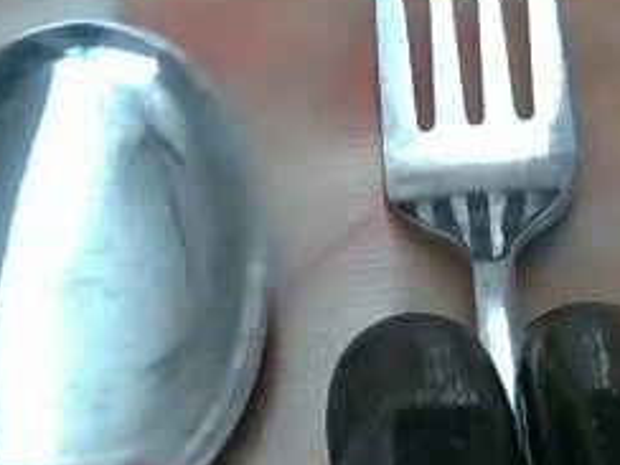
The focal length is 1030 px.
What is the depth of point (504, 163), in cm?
12.6
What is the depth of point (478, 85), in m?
0.144
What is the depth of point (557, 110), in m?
0.132
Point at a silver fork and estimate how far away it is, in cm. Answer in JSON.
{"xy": [481, 184], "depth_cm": 12.5}
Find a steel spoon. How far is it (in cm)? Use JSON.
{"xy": [74, 306], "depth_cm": 10.3}
